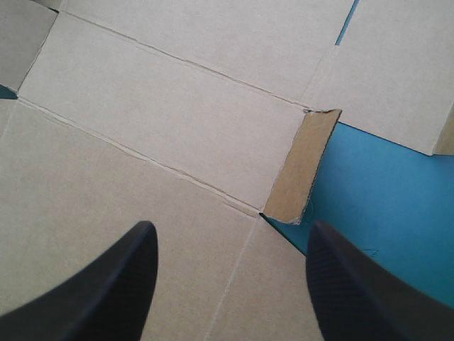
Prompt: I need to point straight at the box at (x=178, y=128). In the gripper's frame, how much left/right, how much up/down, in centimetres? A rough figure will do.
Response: The sideways and vertical offset from the gripper's axis to the box at (x=178, y=128) is 5 centimeters left and 2 centimeters down.

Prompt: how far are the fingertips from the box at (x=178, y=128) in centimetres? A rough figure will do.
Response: Straight-line range from the fingertips to the box at (x=178, y=128): 22 centimeters.

